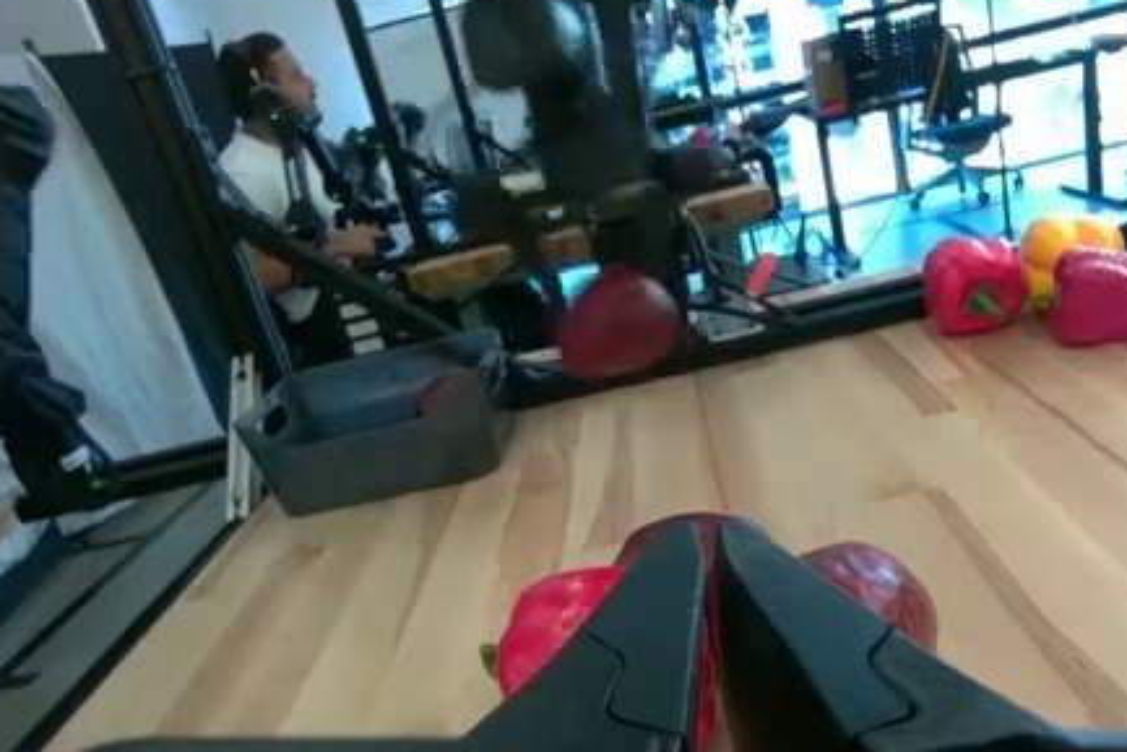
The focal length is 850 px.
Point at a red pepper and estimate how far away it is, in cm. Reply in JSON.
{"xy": [1110, 282], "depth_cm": 59.4}
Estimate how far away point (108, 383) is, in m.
2.789
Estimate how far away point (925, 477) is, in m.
0.489
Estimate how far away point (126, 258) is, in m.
2.968
